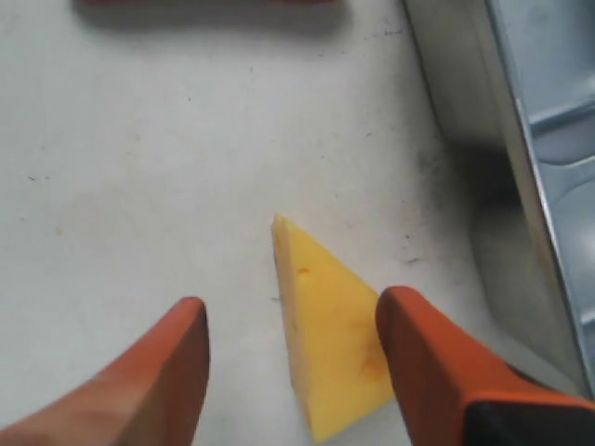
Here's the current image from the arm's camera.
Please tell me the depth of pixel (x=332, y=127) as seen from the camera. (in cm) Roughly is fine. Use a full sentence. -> The z-distance from the camera to pixel (x=332, y=127) is 17 cm.
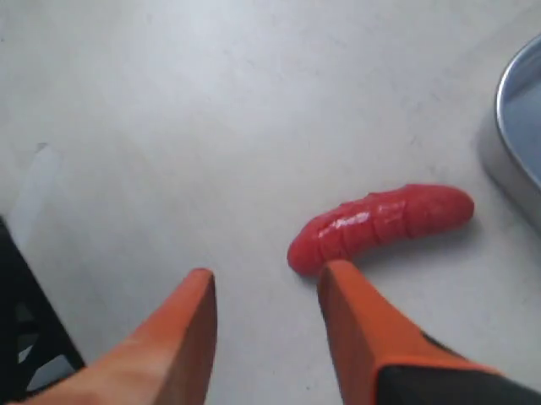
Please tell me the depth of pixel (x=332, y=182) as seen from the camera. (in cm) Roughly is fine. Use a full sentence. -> The z-distance from the camera to pixel (x=332, y=182) is 23 cm.
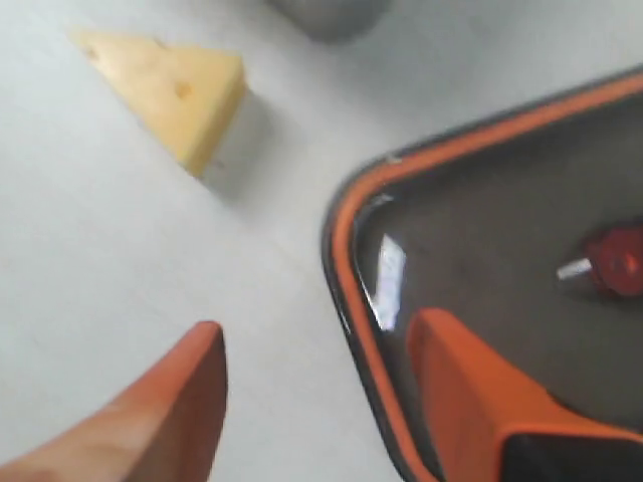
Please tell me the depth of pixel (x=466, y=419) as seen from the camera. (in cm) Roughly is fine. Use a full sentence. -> The z-distance from the camera to pixel (x=466, y=419) is 9 cm.
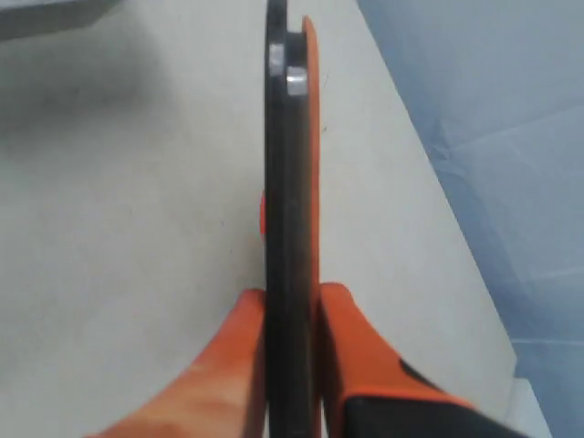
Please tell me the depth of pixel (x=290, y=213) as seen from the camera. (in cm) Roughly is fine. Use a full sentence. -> The z-distance from the camera to pixel (x=290, y=213) is 10 cm.
